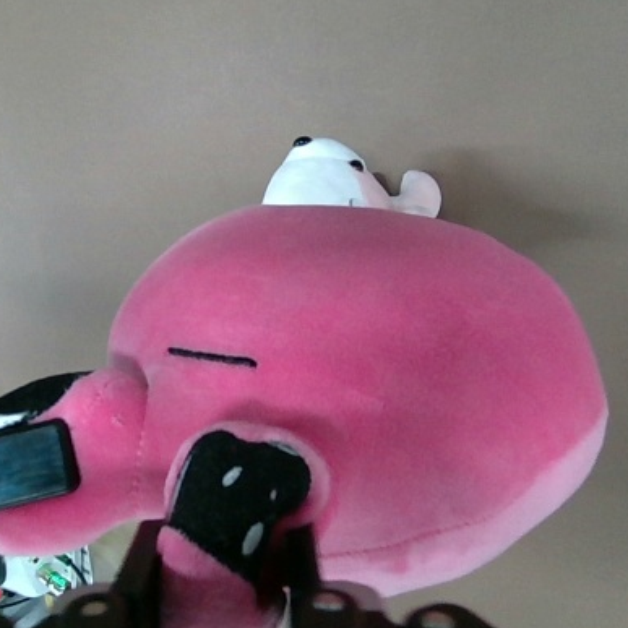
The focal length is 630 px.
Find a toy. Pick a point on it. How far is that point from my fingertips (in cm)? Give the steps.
Where the fingertips would meet: pixel (225, 552), depth ≈ 16.4 cm
Toy: pixel (372, 377), depth ≈ 17.0 cm
Forward = object depth − fingertip depth = 17.0 − 16.4 = 0.6 cm
Right of the fingertips ≈ 3.9 cm
Down from the fingertips ≈ -4.5 cm
Total distance = √(forward² + right² + down²) = √(0.6² + 3.9² + (-4.5)²) = 6.0 cm
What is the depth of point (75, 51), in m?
0.728
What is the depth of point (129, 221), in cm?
75.9
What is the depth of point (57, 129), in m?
0.783
